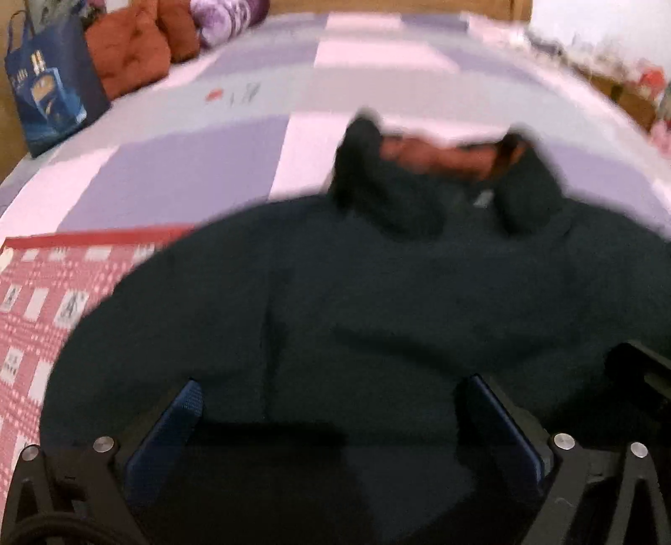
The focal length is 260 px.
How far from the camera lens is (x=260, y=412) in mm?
99

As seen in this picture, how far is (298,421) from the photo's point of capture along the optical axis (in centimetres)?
9.7

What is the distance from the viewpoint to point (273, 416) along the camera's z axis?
0.10 m

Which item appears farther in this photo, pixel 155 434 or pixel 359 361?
pixel 359 361

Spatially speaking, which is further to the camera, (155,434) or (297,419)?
(297,419)

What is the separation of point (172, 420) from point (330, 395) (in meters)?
0.07

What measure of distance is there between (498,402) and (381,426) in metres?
0.05

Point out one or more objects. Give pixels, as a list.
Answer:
- red-and-white patterned cloth (37, 302)
- large dark jacket (377, 273)
- purple pillow (226, 16)
- blue bag (50, 92)
- lilac-and-white checked cover (188, 167)

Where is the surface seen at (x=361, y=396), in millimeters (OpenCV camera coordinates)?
(13, 47, 102)

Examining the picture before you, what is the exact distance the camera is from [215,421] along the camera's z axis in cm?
9.7

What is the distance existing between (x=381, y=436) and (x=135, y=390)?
0.12 metres

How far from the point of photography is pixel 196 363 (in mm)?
111

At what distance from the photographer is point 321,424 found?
3.81 inches

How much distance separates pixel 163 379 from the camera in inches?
4.21

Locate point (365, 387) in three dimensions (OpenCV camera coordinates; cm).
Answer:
(1.4, 4.3, 10.4)

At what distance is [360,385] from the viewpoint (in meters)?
0.10
